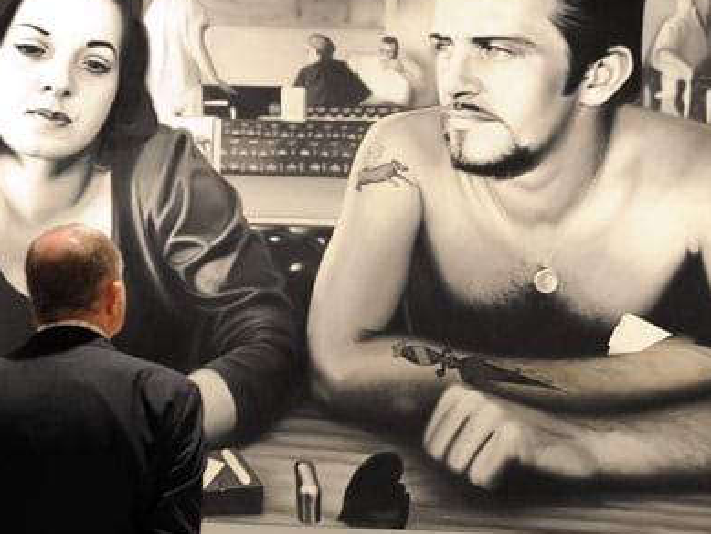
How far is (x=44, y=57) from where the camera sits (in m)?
6.28

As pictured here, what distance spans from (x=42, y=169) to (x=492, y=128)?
8.25 feet

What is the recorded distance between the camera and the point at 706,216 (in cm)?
605

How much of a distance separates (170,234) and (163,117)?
0.66m

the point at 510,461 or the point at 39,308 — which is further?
the point at 510,461

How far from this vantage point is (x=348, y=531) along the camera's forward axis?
588 centimetres

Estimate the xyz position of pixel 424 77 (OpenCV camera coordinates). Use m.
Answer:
(0.38, -1.05, 6.18)

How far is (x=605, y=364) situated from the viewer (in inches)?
234

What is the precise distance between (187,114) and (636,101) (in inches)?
97.4

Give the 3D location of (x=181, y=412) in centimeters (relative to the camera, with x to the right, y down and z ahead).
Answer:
(-28, 24, 182)

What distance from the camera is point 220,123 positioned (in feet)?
20.3

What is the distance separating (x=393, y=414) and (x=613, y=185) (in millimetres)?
1706

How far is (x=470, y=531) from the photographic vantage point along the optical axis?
231 inches

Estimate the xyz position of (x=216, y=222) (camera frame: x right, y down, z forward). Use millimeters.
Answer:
(-765, -247, 6132)

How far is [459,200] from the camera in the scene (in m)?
6.11

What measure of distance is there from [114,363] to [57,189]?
15.1ft

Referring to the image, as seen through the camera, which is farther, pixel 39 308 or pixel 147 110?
pixel 147 110

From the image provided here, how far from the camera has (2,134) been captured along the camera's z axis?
6222 mm

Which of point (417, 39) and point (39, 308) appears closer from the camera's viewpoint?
point (39, 308)

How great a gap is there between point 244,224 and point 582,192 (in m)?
1.84

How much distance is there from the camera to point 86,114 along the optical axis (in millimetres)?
6241
